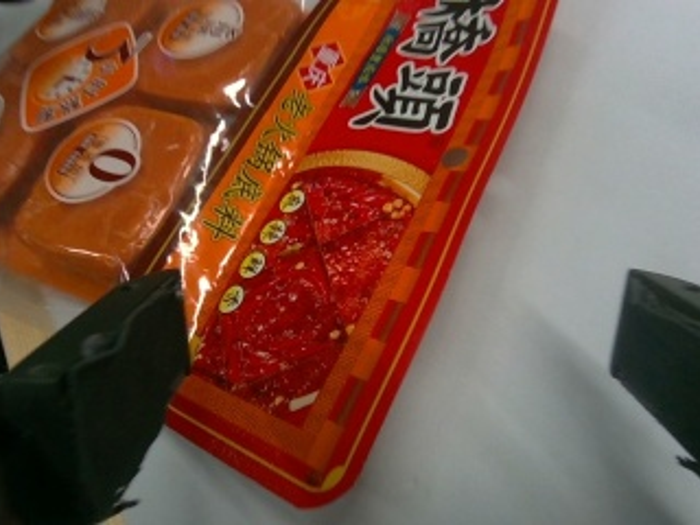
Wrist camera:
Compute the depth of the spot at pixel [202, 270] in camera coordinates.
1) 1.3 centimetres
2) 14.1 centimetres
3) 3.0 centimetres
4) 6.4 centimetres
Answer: 2
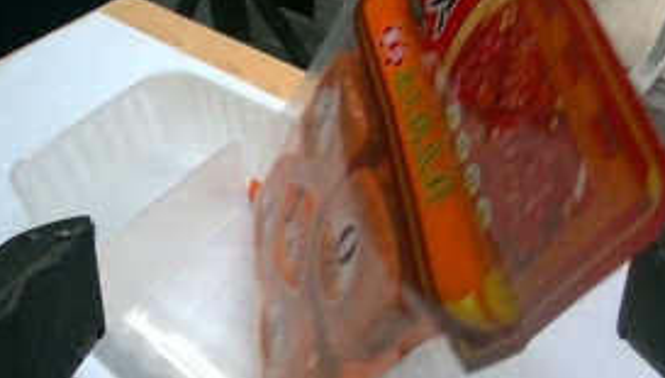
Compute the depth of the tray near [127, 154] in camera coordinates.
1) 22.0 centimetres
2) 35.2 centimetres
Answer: 2
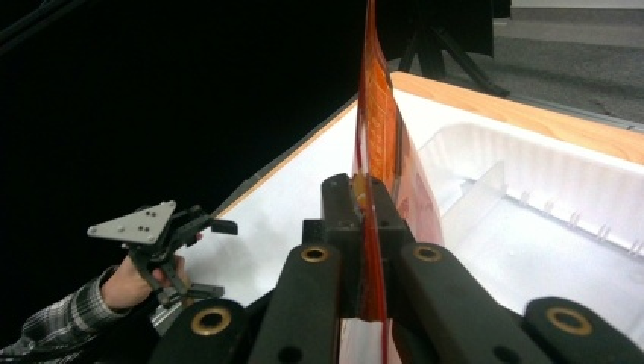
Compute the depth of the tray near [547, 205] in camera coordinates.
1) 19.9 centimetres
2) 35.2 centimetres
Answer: 2
